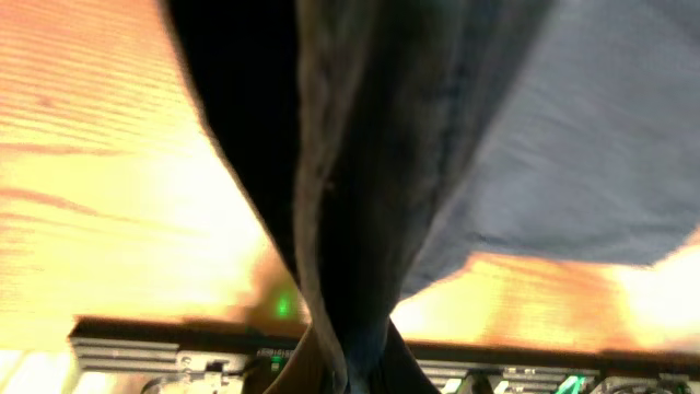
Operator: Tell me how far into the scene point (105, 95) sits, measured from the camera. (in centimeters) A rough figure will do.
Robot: roughly 24 centimeters
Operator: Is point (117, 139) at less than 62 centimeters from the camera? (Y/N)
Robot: Y
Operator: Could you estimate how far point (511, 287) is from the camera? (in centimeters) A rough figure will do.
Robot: roughly 37 centimeters
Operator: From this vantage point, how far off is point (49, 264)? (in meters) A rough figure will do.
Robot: roughly 0.32 meters
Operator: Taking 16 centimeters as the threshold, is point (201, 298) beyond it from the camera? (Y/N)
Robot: Y
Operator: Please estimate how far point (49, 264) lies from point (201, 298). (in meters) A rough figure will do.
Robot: roughly 0.13 meters
